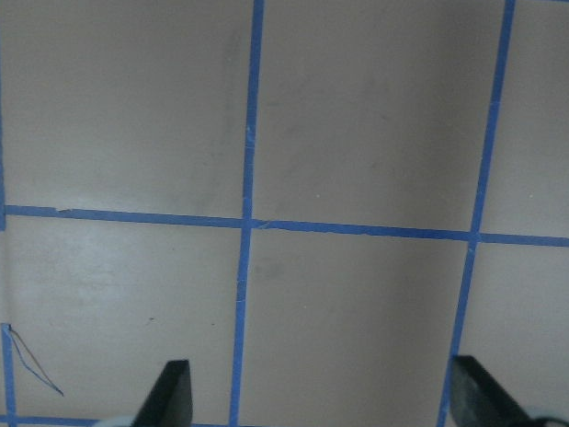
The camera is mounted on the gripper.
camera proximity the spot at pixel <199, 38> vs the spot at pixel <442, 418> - The spot at pixel <199, 38>
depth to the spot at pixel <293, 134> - 422mm
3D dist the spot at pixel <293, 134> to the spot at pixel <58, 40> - 236mm
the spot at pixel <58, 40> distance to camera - 397mm
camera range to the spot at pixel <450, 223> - 445mm
